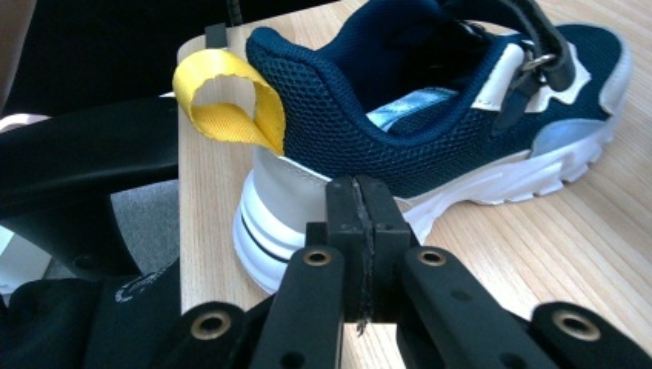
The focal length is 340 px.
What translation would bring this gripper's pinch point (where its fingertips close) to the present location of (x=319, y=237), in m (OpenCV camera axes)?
(-0.010, 0.007, -0.027)

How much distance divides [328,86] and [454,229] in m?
0.11

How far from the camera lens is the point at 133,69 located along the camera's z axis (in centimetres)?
93.5

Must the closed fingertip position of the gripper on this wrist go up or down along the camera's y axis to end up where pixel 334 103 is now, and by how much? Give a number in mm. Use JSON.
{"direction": "up", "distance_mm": 31}

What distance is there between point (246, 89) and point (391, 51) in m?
0.14

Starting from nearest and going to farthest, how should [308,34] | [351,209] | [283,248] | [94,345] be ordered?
[351,209]
[283,248]
[94,345]
[308,34]

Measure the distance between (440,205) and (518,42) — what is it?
7.6 centimetres

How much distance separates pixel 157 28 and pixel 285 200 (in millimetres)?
959

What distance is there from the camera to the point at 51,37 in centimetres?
83.5

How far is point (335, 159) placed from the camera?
106 millimetres

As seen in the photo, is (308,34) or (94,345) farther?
(308,34)

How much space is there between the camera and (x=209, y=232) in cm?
18.3

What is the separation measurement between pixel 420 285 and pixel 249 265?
0.368ft

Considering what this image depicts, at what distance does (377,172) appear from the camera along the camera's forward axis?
112mm

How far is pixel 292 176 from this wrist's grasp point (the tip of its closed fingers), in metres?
0.02

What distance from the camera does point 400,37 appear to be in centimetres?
14.3

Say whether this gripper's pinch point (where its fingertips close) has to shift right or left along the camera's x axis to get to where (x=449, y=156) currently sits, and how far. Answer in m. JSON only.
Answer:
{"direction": "right", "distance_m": 0.035}

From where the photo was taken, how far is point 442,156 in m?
0.12

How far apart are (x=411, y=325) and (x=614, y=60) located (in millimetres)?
181

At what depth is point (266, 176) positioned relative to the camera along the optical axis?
133 mm

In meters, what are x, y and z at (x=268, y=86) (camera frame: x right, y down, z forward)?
(-0.017, -0.029, 0.101)

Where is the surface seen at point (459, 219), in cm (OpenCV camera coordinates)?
(6.8, 1.8, 17.0)

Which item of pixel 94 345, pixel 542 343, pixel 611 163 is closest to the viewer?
pixel 542 343

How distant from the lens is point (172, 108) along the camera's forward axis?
277 millimetres

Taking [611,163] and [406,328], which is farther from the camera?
[611,163]

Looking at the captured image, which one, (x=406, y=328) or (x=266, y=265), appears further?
(x=266, y=265)

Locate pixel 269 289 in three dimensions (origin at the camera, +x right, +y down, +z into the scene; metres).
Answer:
(-0.025, 0.049, 0.153)
